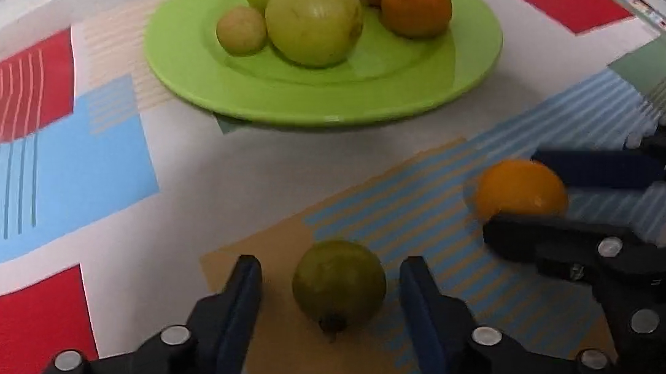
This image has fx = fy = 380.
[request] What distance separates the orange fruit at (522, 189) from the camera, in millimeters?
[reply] Maybe 116 millimeters.
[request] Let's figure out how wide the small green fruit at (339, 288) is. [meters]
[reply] My estimate is 0.028 meters.
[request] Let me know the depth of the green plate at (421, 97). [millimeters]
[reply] About 161 millimeters from the camera.
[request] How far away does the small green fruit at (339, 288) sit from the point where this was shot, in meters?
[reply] 0.102 meters from the camera.
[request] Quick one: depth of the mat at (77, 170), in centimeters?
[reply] The depth is 15.6 centimeters.
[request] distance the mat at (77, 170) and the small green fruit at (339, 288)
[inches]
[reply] The distance is about 5.6 inches.
